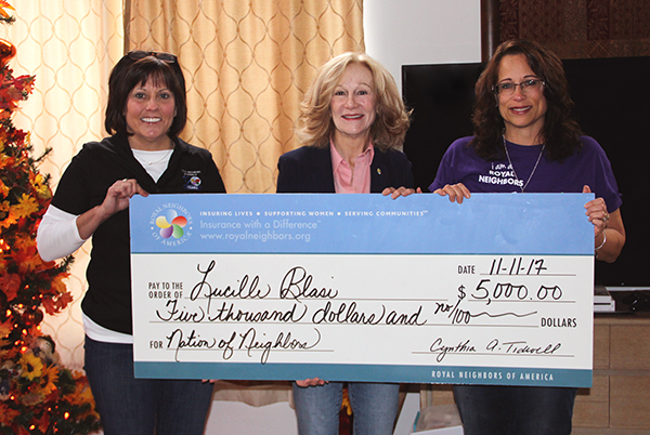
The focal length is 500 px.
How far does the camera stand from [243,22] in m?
2.66

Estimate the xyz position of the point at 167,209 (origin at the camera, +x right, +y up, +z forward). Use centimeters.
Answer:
(-42, 2, 132)

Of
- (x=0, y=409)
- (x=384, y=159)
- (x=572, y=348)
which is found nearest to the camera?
(x=572, y=348)

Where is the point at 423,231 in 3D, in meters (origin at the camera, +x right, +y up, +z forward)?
(0.25, -0.04, 1.29)

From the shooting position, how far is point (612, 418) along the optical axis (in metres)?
2.19

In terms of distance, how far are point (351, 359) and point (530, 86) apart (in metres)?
0.91

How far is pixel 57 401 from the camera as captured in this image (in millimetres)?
2223

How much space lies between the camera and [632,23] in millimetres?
2479

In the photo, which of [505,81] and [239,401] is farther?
[239,401]

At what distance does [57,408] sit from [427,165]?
2044 millimetres

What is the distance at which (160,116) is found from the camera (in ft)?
4.70

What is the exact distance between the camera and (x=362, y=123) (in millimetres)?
1541

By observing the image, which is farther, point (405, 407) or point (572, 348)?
point (405, 407)

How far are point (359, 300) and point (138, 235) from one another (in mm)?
611

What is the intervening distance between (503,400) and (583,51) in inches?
76.1

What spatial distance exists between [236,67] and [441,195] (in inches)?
68.7

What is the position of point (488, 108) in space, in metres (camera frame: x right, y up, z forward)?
(0.49, 0.33, 1.50)

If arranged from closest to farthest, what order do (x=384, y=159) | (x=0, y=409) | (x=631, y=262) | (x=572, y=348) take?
(x=572, y=348) < (x=384, y=159) < (x=0, y=409) < (x=631, y=262)

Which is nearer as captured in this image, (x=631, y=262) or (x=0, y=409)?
(x=0, y=409)

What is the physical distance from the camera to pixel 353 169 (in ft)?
5.15

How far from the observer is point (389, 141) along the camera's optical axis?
1602 mm

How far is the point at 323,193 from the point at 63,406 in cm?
168

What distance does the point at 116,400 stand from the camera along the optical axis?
53.6 inches
